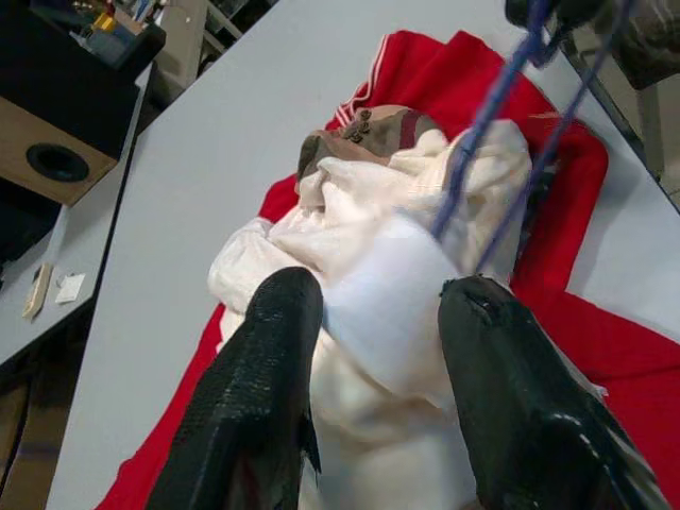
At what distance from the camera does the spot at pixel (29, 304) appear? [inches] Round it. 33 in
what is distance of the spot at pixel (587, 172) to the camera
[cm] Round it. 26 cm
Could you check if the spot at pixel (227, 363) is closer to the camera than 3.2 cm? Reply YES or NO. NO
